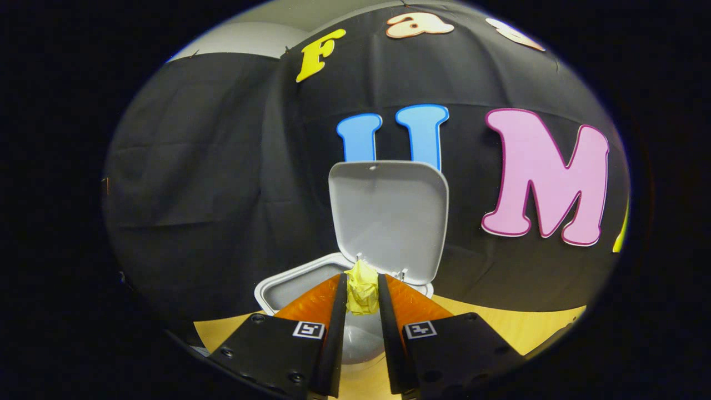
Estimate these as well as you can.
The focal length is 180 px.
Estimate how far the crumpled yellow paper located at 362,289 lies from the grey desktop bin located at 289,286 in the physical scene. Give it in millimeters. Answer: approximately 161 millimeters
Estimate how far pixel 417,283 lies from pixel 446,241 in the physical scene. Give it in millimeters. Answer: approximately 239 millimeters
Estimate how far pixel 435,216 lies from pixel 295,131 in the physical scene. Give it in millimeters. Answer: approximately 594 millimeters
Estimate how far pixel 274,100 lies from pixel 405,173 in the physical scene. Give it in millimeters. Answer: approximately 579 millimeters
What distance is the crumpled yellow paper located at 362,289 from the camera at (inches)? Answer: approximately 4.8 inches
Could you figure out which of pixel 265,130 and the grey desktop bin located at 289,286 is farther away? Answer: pixel 265,130
